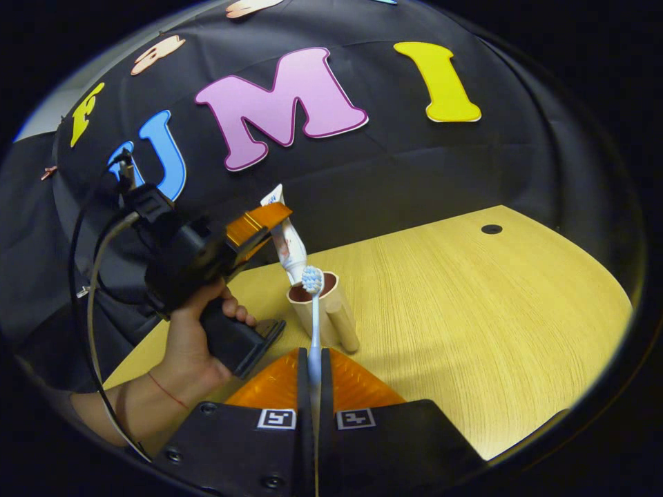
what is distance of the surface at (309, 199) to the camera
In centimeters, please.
53.5 cm
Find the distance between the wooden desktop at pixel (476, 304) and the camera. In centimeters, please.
25.4 cm
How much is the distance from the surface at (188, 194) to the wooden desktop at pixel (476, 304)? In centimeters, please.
70.5 cm
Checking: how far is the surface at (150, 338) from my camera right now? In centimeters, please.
44.4 cm
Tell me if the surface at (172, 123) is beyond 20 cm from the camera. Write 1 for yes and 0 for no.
1
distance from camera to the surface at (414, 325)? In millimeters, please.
272 mm
